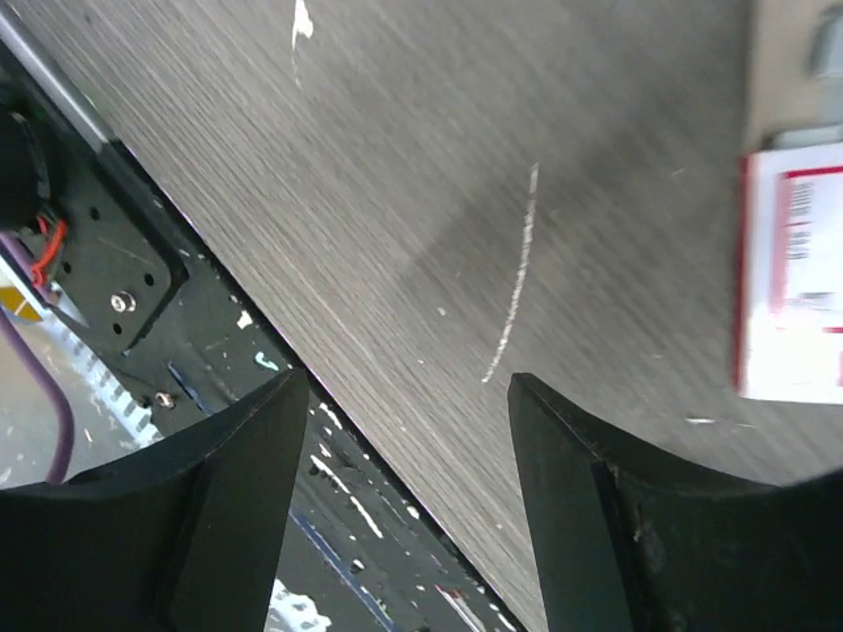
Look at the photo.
To be level with the red-pink label located at (790, 263), the gripper must still advance 22 millimetres.
The side-to-side move that centers the gripper on the red-pink label located at (790, 263) is 108 millimetres right.
